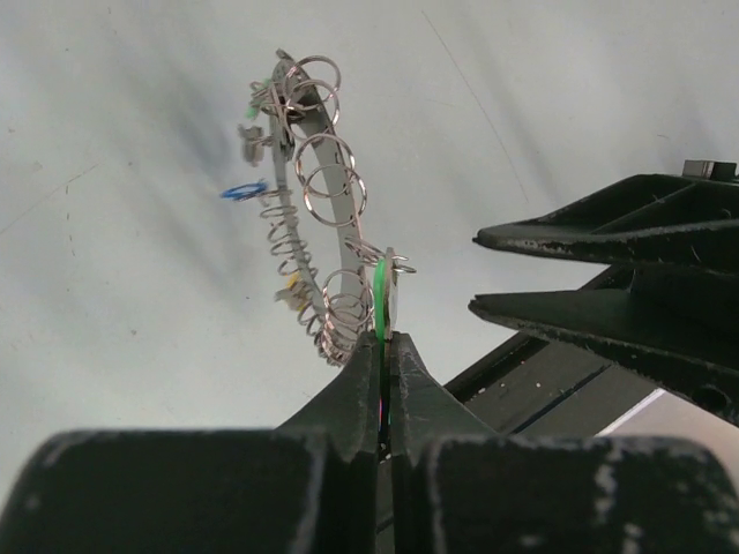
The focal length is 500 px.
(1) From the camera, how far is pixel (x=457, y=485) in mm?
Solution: about 33 mm
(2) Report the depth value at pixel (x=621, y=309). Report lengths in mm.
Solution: about 184 mm
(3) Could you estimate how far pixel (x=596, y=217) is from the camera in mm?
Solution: about 187 mm
